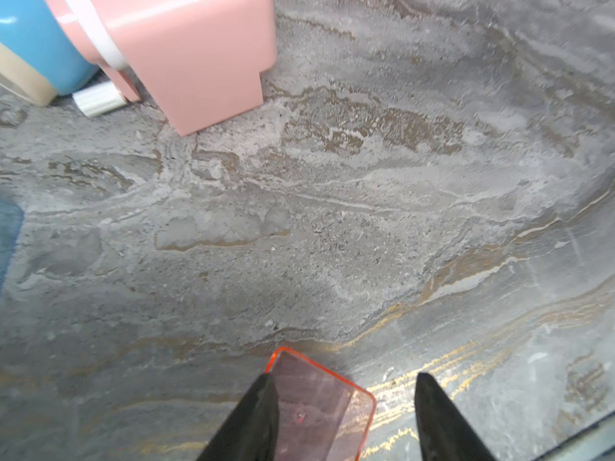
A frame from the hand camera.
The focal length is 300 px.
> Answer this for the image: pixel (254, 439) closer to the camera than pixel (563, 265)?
Yep
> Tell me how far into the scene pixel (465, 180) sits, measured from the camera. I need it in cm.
18.4 centimeters
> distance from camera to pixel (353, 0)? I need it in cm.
20.5 centimeters
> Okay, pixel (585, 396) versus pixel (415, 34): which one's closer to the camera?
Pixel (585, 396)
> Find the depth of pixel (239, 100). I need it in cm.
16.6 centimeters
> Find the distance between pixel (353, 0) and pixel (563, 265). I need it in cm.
22.0 centimeters
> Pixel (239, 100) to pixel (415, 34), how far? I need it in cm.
13.6 centimeters
